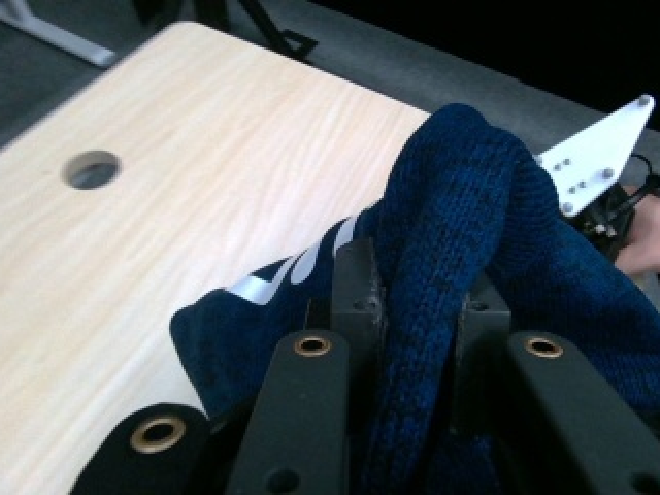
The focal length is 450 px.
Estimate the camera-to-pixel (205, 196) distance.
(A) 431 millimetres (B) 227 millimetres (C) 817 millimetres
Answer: A
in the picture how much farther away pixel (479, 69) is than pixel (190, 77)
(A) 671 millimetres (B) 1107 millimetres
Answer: B
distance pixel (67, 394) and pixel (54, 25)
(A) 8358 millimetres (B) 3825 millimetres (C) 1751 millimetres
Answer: C
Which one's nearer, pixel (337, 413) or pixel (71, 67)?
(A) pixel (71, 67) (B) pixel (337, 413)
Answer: B
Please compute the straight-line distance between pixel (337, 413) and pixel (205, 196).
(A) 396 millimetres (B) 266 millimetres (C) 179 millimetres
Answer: A
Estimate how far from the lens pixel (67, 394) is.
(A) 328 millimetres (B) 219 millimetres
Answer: A
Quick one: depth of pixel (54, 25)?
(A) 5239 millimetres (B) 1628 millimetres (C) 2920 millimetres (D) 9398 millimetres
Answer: B
